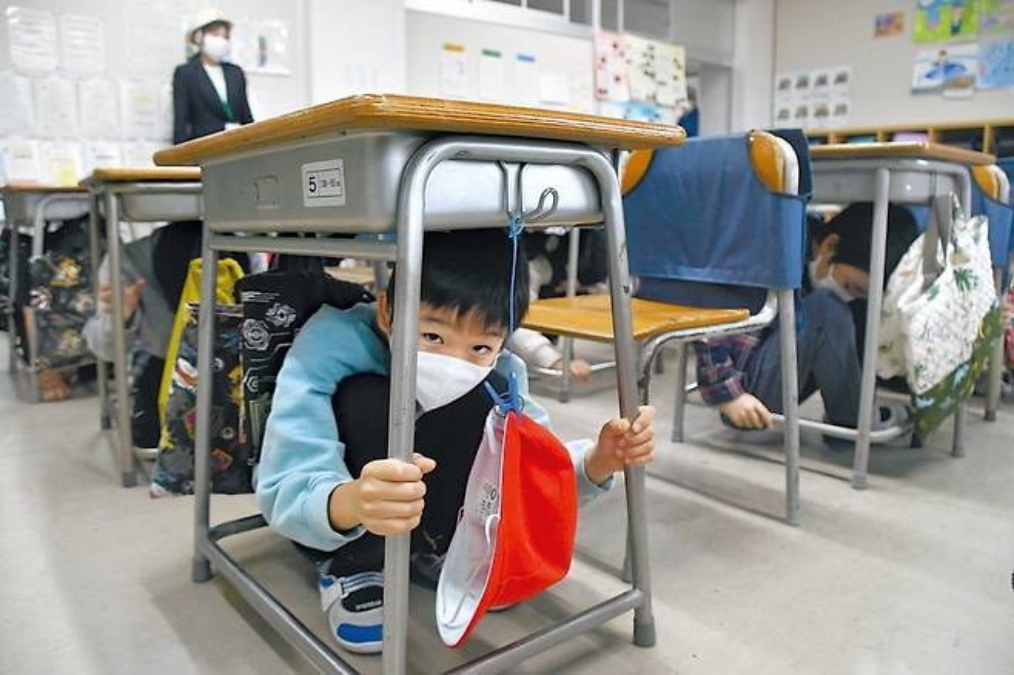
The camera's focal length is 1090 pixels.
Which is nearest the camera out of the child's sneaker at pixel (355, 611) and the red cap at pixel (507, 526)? red cap
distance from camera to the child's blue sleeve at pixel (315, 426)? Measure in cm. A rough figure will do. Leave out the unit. 140
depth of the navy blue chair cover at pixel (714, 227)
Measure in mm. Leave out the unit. 2061
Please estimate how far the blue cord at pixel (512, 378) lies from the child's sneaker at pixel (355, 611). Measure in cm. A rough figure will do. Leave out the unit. 44
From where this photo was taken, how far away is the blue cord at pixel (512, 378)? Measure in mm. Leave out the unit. 1295
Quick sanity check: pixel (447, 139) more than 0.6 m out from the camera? Yes
